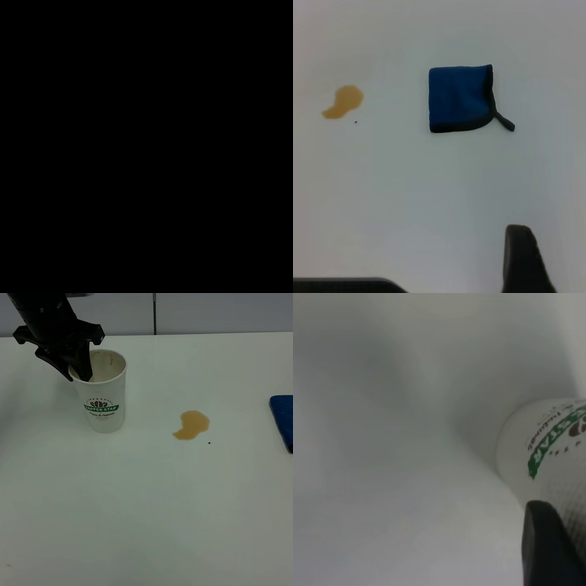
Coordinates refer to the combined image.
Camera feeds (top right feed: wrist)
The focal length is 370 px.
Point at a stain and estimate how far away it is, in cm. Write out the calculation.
Position in the image: (345, 101)
Endpoints: (321, 114), (360, 90)
Apparent size = √((360 − 321)² + (114 − 90)²) = 46 px
True size ≈ 7.5 cm
Depth = focal length × true size ÷ apparent size = 370 × 7.5 ÷ 46 = 60.3 cm
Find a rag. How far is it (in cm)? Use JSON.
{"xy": [459, 99], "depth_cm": 59.5}
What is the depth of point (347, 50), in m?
0.682
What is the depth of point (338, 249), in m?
0.489
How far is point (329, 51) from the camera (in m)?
0.683
